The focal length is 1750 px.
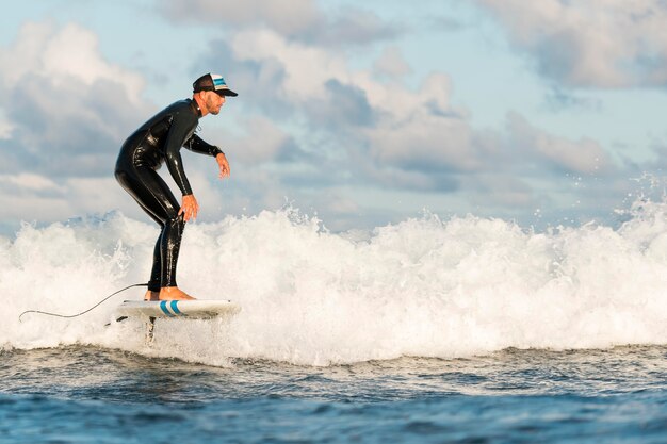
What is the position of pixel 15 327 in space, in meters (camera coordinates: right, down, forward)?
(-4.07, 1.35, 22.39)

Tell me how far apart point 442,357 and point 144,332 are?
3.57 meters

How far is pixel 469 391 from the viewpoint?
15719 mm

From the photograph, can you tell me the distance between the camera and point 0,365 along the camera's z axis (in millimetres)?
19531

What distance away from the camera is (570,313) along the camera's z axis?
24953 millimetres

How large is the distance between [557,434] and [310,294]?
1238 centimetres

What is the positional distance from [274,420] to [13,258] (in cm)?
1597

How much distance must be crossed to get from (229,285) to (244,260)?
6.71ft

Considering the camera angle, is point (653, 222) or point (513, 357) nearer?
point (513, 357)

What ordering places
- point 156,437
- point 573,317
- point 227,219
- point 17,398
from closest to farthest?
point 156,437
point 17,398
point 573,317
point 227,219

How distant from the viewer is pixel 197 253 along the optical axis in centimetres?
2755

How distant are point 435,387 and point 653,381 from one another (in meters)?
2.30

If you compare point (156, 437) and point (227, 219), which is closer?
point (156, 437)

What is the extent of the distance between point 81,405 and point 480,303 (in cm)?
1095

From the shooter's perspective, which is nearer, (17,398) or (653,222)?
(17,398)

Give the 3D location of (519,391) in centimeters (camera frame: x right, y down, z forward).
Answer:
(166, 151, 1565)

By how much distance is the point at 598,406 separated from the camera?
13492 millimetres

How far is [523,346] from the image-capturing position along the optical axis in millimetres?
22531

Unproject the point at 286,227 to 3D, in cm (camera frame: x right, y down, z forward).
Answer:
(-79, 9, 2909)

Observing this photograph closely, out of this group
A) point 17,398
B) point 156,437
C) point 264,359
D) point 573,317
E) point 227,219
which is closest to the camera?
point 156,437

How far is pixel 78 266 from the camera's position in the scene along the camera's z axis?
25.3m

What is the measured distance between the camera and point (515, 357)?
68.9 feet

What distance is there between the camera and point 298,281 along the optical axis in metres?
24.1
